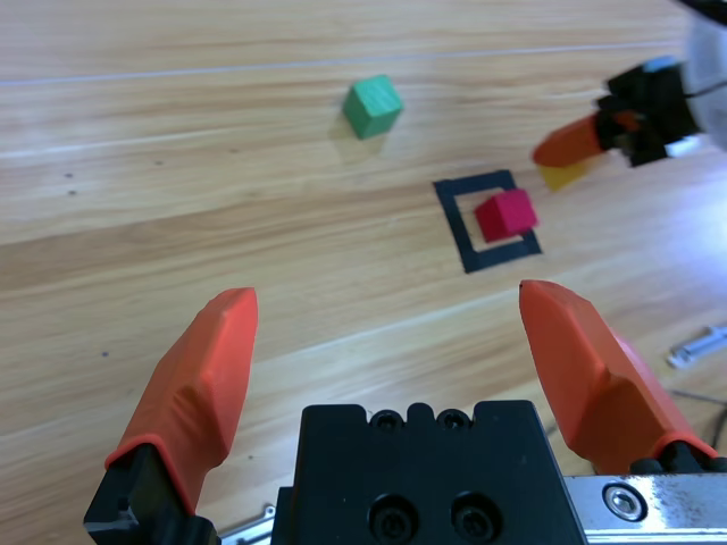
Left/right direction to push the small matte red cube at pixel (506, 216) to the green cube at pixel (372, 107): left.
The vertical direction in the picture that takes the green cube at pixel (372, 107) to the small matte red cube at pixel (506, 216) is down.
